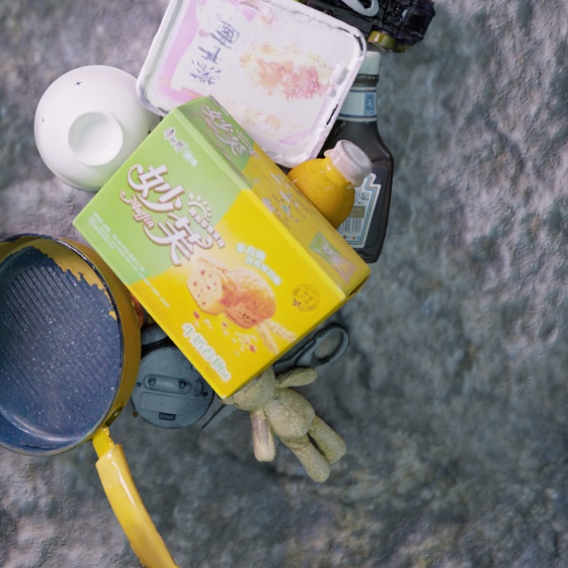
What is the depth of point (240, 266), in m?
0.754
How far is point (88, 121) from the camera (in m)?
0.803
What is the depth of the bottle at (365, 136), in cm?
86.0
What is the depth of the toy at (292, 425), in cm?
89.9
